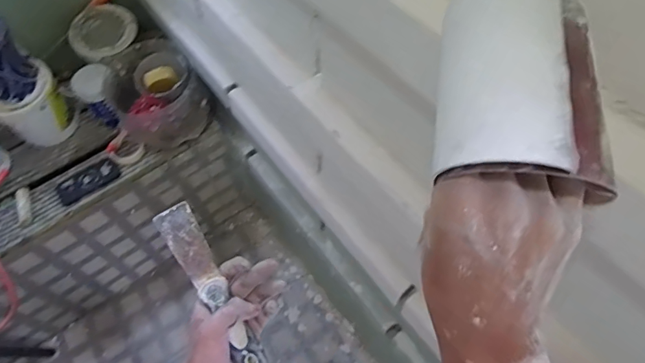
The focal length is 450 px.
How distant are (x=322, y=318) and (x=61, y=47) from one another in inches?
47.23

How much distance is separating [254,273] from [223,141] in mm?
978

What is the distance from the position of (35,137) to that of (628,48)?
1.391 meters

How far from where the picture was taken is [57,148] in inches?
51.05

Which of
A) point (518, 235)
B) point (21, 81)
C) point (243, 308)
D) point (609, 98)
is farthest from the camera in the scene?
point (21, 81)

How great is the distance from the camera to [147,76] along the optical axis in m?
1.192

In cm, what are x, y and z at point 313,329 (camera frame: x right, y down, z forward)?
(-3.2, 49.9, 156.1)

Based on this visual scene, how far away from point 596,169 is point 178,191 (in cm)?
135.4

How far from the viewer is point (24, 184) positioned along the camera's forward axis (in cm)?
123.5

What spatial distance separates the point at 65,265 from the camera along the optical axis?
1317 mm

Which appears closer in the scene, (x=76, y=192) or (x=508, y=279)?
(x=508, y=279)

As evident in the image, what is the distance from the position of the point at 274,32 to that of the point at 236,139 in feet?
2.082

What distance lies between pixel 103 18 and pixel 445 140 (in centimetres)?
133.2

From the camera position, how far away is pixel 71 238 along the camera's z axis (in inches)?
49.32

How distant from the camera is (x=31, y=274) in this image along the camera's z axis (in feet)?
4.103

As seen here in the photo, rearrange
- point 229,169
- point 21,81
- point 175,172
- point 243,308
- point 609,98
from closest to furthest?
point 609,98 → point 243,308 → point 21,81 → point 175,172 → point 229,169

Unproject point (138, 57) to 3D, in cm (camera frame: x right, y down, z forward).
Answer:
(-50.2, -33.8, 120.9)

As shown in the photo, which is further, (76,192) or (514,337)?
(76,192)

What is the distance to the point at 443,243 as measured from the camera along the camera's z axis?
0.737ft

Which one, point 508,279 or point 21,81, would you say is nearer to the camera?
point 508,279

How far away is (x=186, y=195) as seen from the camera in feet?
4.828

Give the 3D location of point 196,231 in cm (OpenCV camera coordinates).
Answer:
(-13.5, 5.3, 48.6)

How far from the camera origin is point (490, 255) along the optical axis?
0.705ft
